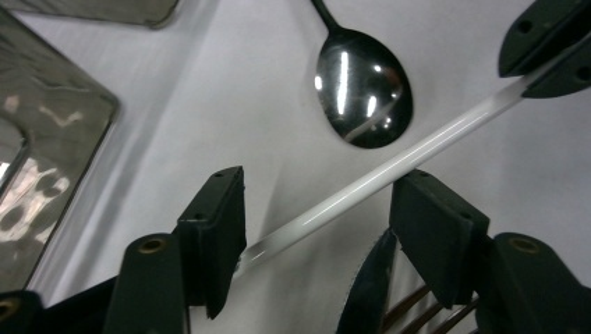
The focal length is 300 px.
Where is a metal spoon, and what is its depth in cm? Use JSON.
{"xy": [360, 80], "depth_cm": 12.4}
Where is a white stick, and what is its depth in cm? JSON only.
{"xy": [317, 217], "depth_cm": 8.7}
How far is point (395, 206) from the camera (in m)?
0.091
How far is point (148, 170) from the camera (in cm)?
13.8
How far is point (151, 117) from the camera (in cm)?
14.8
